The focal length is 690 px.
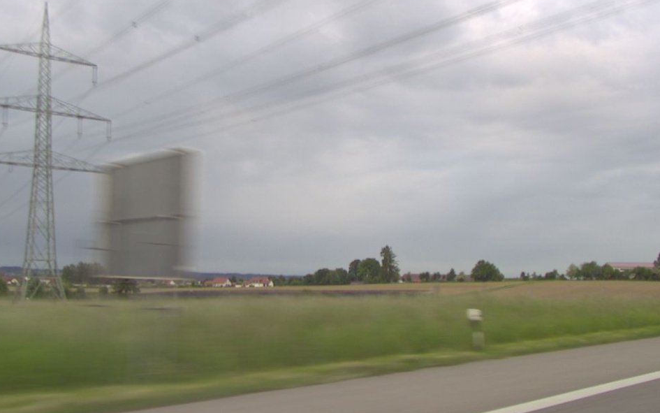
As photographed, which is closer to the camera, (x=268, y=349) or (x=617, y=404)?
(x=617, y=404)

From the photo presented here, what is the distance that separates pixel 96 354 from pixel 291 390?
2.95 metres

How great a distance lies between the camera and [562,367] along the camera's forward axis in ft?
41.9

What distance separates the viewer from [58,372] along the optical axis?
9.32 m

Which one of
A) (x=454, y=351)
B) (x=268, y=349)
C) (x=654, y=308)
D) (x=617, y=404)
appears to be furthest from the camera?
(x=654, y=308)

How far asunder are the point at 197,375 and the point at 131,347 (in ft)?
4.01

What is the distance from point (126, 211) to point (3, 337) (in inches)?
121

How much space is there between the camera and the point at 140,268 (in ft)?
38.5

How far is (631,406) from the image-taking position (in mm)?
8870

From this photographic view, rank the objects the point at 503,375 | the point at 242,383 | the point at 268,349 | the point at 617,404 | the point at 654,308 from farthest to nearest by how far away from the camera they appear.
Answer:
the point at 654,308 → the point at 268,349 → the point at 503,375 → the point at 242,383 → the point at 617,404

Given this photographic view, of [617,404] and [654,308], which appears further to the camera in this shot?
[654,308]

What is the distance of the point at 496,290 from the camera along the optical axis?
30.2m

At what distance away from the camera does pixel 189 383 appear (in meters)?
9.87

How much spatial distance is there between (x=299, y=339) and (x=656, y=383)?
6470 mm

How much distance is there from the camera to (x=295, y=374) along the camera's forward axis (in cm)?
1054

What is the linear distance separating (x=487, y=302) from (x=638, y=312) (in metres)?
6.69

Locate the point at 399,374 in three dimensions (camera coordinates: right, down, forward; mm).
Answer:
(1133, 2683, 11637)

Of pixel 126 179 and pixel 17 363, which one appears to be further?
pixel 126 179

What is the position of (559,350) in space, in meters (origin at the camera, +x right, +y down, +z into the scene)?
(5.19, 3.20, 16.58)

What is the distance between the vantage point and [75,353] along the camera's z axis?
9.87 metres

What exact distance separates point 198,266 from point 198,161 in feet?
5.20

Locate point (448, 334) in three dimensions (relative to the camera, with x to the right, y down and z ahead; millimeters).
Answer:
(2819, 3004, 17229)

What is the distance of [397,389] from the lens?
9.88 meters
